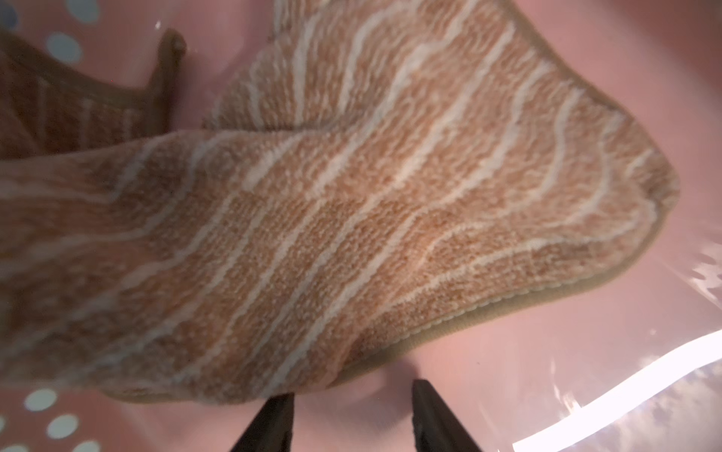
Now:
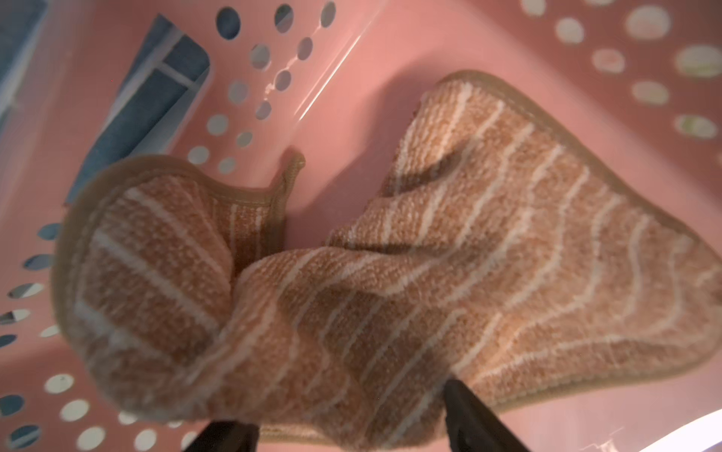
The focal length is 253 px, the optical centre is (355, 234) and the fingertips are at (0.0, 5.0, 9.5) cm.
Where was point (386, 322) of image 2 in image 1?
[270, 238]
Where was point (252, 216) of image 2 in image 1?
[117, 118]
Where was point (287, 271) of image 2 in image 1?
[123, 164]
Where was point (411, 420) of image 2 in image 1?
[296, 356]
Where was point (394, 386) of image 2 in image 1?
[280, 319]
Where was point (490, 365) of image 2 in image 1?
[400, 286]
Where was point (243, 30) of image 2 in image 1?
out of view
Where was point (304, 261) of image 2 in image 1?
[147, 150]
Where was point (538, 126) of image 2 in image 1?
out of view
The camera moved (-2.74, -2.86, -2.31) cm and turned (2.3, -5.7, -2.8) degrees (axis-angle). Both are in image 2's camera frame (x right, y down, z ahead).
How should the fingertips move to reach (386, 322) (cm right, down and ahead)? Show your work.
Same point in image 1: (270, 238)
Lens distortion: small
Without the rotation = (270, 238) rotated by (-2.3, 5.7, 2.8) degrees = (297, 244)
Shift in x = 297 - 386 = -89 px
Pixels from centre = 297 - 355 = -58 px
Depth = (focal length × move right - pixels from centre × move ahead) / shift = (253 × (-2.74) - (-58) × (-2.31)) / (-89) = (-693.22 - 133.98) / (-89) = -827.2 / (-89) = 9.3 cm
Right of the camera ≈ 1.1 cm
Down from the camera ≈ 3.0 cm
From the fingertips = (right, down, depth) - fingertips = (1.1, 3.0, 9.3) - (0.0, 5.0, 9.5) = (1.1, -2.0, -0.2) cm
Would the fingertips close on that exact spot? no
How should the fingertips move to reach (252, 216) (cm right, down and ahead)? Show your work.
Same point in image 1: (117, 118)
Lens distortion: small
Without the rotation = (117, 118) rotated by (-2.3, 5.7, 2.8) degrees = (169, 129)
Shift in y = 129 - 216 = -87 px
Pixels from centre = 129 - 234 = -105 px
Depth = (focal length × move down - pixels from centre × move ahead) / shift = (253 × (-2.86) - (-105) × (-2.31)) / (-87) = (-723.58 - 242.55) / (-87) = -966.13 / (-87) = 11.1 cm
Right of the camera = (x - centre x) × depth / focal length = (252 - 355) × 11.1 / 253 = -4.5 cm
Down from the camera = (y - centre y) × depth / focal length = (216 - 234) × 11.1 / 253 = -0.8 cm
From the fingertips = (right, down, depth) - fingertips = (-4.5, -0.8, 11.1) - (0.0, 5.0, 9.5) = (-4.5, -5.8, 1.6) cm
Would the fingertips close on that exact spot? no
